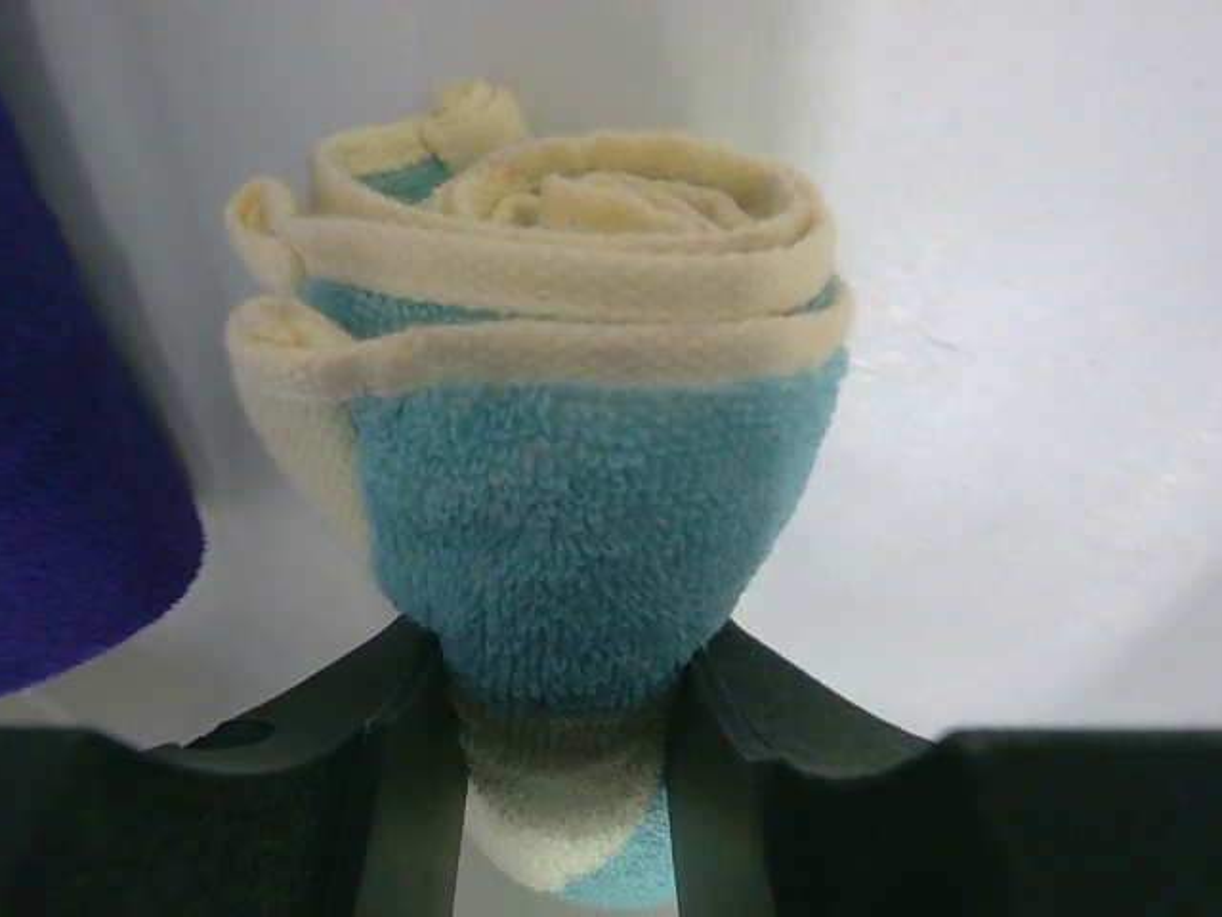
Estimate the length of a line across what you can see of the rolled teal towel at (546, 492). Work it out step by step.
Real span ≈ 6.7 cm
Edge pixels: (239, 394), (763, 561)
Span in pixels = √((763 − 239)² + (561 − 394)²) = 550 px
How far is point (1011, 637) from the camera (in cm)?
16.6
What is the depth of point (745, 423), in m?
0.09
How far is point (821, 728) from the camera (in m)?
0.07
